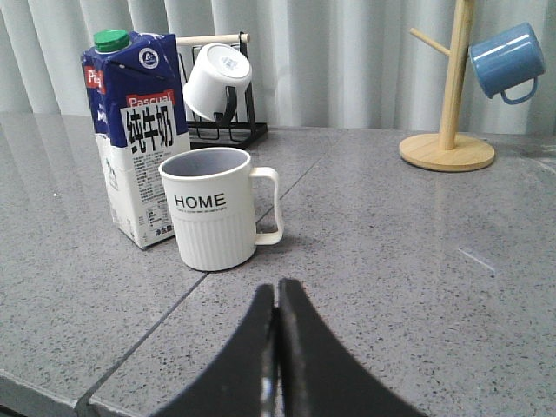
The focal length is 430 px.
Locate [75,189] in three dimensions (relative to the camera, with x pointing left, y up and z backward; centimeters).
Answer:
(28.0, 1.2, -60.2)

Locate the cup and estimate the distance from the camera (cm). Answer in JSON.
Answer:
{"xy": [215, 209], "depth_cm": 36.8}

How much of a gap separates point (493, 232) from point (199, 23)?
0.639 m

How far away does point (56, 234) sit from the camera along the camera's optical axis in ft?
1.599

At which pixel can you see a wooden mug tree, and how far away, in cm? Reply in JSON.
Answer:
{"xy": [447, 148], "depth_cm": 60.6}

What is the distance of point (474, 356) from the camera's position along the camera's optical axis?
288 millimetres

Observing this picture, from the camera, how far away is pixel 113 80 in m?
0.370

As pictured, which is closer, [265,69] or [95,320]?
[95,320]

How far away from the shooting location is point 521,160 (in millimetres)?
590

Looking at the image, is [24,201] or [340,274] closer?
[340,274]

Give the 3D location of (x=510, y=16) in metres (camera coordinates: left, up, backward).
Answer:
(-0.342, 0.265, -0.628)

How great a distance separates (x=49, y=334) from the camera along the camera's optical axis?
33.8 centimetres

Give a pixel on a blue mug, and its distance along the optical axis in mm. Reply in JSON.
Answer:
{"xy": [506, 59], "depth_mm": 525}

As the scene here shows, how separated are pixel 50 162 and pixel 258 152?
34.9cm

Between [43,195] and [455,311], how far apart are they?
0.535 meters

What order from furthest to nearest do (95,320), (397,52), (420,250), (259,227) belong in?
(397,52)
(259,227)
(420,250)
(95,320)

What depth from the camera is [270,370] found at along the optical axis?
0.250 ft

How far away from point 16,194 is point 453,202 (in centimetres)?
57.7

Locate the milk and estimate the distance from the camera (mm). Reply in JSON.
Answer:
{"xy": [137, 134], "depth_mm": 399}

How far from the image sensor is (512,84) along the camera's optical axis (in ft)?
1.791

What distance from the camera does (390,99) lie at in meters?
0.749
